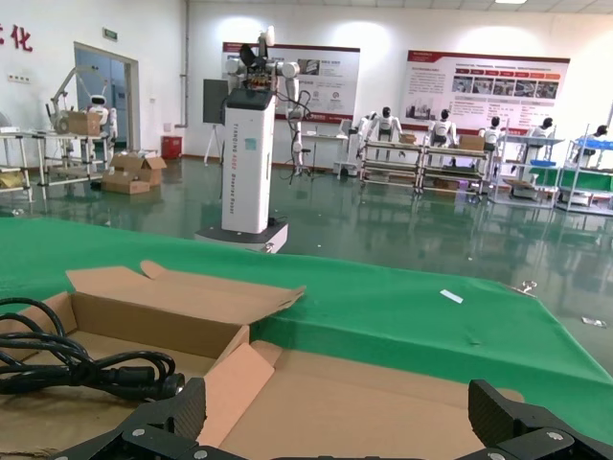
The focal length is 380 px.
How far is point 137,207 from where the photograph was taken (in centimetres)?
412.5

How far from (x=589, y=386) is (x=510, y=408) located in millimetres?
450

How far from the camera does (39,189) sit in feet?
14.639

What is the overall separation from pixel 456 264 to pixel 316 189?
283.4 cm

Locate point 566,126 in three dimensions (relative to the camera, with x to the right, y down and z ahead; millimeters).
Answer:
(4125, -1700, 5933)

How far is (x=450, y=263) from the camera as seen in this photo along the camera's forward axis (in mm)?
3214

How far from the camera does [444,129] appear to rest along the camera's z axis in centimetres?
592.9

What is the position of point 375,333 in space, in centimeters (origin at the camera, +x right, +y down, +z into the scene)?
(9.3, 13.8, 51.6)

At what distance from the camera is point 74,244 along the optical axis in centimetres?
77.9

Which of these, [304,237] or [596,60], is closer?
[304,237]

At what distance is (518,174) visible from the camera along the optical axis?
5.825 meters

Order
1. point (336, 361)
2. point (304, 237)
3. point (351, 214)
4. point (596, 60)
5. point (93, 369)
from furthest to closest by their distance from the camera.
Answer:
1. point (596, 60)
2. point (351, 214)
3. point (304, 237)
4. point (336, 361)
5. point (93, 369)

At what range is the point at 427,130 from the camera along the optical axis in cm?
634.2

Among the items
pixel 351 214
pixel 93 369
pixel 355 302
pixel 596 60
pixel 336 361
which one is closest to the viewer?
pixel 93 369

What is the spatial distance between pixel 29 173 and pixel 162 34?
3.341 metres

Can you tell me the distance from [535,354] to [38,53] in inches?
239.60

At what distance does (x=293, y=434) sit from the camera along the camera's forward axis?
33.2 cm

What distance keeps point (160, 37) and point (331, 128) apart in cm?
330.2

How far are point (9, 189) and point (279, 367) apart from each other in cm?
462.0

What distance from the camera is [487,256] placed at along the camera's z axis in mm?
3457

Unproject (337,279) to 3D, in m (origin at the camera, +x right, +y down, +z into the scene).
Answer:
(0.055, 0.088, 0.708)

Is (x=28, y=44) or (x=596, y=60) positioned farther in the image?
(x=596, y=60)
